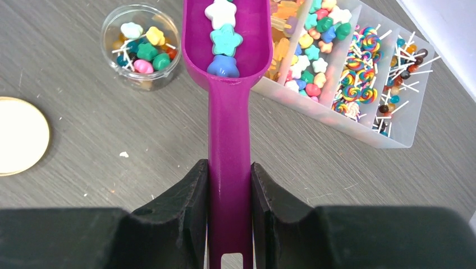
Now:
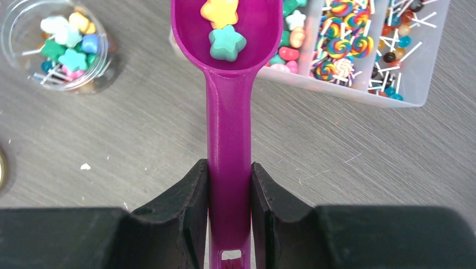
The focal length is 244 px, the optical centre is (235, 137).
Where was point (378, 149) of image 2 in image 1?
[370, 182]
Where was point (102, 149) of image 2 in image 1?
[143, 141]
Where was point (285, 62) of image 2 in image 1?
[310, 97]
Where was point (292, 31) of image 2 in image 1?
[316, 74]
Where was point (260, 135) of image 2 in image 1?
[279, 153]
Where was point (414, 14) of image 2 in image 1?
[403, 80]
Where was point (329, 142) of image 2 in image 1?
[334, 169]
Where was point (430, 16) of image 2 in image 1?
[415, 83]
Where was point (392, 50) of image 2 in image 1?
[385, 103]
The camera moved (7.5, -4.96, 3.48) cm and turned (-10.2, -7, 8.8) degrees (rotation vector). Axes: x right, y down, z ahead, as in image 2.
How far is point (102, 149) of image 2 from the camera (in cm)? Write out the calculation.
Match in image 1: (143, 141)
Lens distortion: small
Corrected for the turn = (143, 141) rotated by (10.2, 7, -8.8) degrees = (173, 109)
Shift in x = 173 − 102 = 71 px
Pixels from centre = 173 − 235 = -62 px
Depth = (focal length × move right − pixels from centre × move ahead) / shift = (244 × 7.5 − (-62) × 3.48) / 71 = (1830 − (-215.76)) / 71 = 2045.76 / 71 = 28.8 cm
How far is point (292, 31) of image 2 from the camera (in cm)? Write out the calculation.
Match in image 1: (316, 74)
Lens distortion: small
Corrected for the turn = (316, 74) rotated by (10.2, 7, -8.8) degrees = (342, 4)
Shift in x = 342 − 292 = 50 px
Pixels from centre = 342 − 235 = 107 px
Depth = (focal length × move right − pixels from centre × move ahead) / shift = (244 × 7.5 − 107 × 3.48) / 50 = (1830 − 372.36) / 50 = 1457.64 / 50 = 29.2 cm
